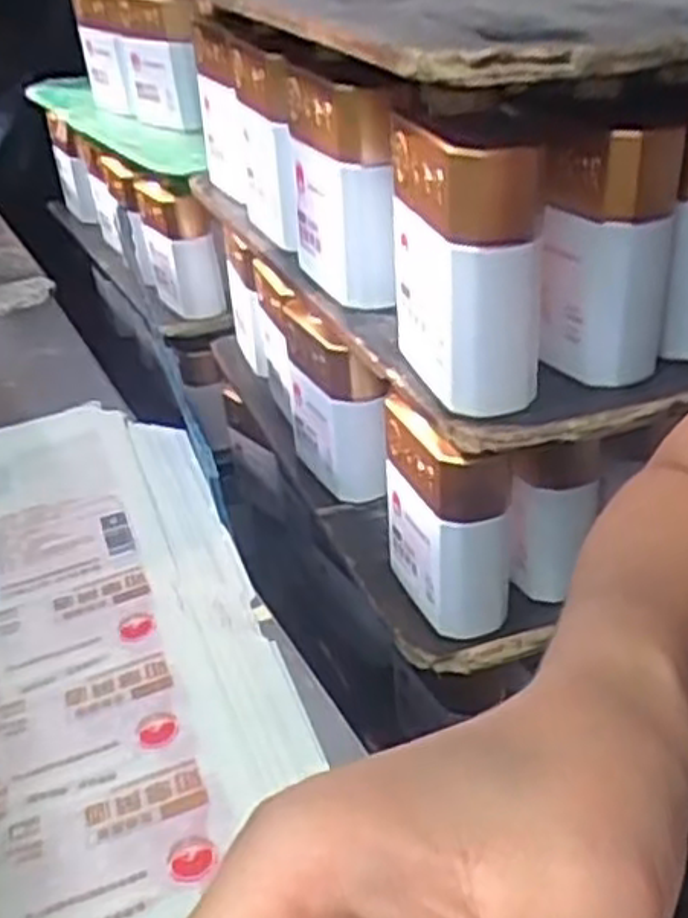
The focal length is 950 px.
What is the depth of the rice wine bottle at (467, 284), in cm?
50.8
